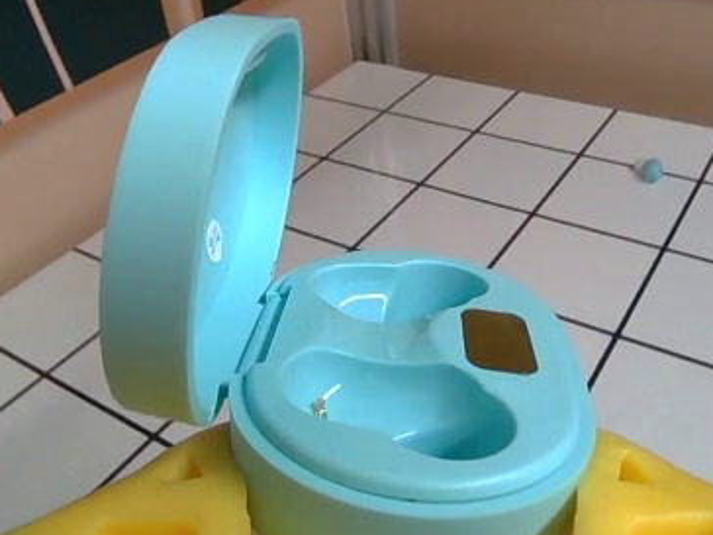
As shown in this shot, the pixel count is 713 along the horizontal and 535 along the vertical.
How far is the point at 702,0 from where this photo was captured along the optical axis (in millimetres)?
670

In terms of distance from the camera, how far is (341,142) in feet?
2.332

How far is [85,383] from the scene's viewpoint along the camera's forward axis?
496mm

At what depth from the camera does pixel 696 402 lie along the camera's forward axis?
0.431 metres

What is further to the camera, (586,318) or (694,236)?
(694,236)

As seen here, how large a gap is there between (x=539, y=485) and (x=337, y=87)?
764 millimetres

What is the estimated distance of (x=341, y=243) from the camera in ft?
1.917

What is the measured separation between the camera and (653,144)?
25.73 inches

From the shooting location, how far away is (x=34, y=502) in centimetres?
42.8

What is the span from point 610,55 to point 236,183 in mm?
726

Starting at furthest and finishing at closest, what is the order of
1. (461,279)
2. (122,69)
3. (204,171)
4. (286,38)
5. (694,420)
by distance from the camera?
(122,69) → (694,420) → (461,279) → (286,38) → (204,171)

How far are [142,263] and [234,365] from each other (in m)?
0.029

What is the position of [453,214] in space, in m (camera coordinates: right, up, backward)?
(0.076, 0.042, -0.600)

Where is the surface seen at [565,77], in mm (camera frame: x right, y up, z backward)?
(217, 197, -784)

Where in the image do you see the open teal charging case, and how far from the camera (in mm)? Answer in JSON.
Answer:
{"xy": [392, 402], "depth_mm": 88}

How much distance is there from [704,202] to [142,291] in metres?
0.588

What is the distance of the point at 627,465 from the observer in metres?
0.080

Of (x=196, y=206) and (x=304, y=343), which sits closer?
(x=196, y=206)
